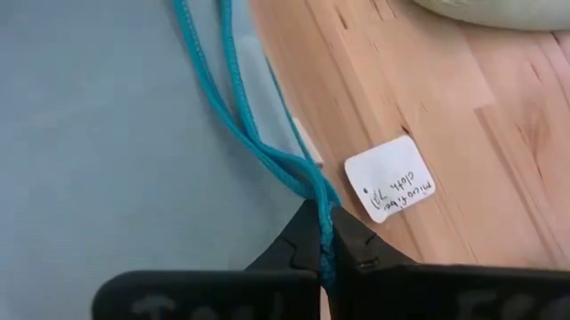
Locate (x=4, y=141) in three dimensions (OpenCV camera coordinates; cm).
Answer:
(-11.4, -0.8, 11.7)

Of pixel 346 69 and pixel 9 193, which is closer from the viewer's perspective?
pixel 9 193

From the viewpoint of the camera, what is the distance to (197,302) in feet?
0.117

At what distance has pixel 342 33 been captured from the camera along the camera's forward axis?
0.167m

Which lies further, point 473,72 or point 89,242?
point 473,72

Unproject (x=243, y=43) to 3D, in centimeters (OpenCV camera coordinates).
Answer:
(-2.2, -6.1, 14.9)

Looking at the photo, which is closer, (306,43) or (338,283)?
(338,283)

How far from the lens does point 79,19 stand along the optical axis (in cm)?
13.5

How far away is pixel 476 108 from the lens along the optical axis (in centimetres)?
17.7

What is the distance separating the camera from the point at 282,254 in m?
0.064

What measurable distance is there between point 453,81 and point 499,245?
9.9 cm

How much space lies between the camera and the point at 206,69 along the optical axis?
0.139 meters

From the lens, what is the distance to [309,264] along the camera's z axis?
0.061 m

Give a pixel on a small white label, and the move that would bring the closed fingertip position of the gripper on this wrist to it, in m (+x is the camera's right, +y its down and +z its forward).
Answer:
[391, 179], offset (0.045, -0.009, 0.043)

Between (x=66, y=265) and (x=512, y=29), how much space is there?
291mm

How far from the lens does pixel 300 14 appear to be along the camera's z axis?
163 mm

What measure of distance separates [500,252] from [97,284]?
0.648ft
